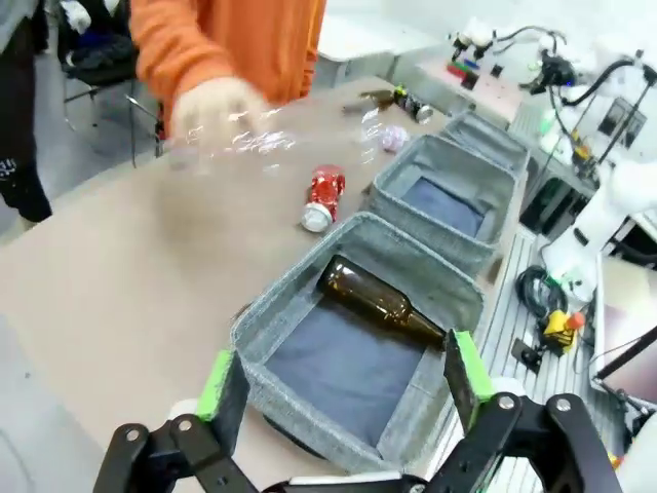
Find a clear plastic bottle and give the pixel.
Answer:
(236, 134)

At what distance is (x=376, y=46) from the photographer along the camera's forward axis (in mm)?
1651

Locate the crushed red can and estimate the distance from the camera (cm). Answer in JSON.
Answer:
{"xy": [322, 192], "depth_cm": 56.8}

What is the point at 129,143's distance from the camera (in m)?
1.84

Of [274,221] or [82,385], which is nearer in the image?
[82,385]

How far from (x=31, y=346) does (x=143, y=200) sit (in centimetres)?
27.4

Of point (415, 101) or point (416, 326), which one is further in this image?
point (415, 101)

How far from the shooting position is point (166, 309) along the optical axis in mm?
411

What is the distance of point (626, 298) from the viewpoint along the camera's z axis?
34.05 inches

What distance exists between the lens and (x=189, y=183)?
563 millimetres

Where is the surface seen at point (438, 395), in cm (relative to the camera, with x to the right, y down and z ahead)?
(13.5, 17.6, 42.0)

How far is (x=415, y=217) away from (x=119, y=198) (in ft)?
1.46

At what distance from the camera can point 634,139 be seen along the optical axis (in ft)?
6.62

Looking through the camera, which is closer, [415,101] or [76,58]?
[415,101]

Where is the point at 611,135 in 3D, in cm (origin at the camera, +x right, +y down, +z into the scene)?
(191.3, -79.2, 191.7)

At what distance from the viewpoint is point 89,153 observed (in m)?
1.70

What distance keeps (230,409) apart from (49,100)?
2.79 meters

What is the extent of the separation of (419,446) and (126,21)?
230.8 cm

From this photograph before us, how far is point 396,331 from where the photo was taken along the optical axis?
47.4 cm
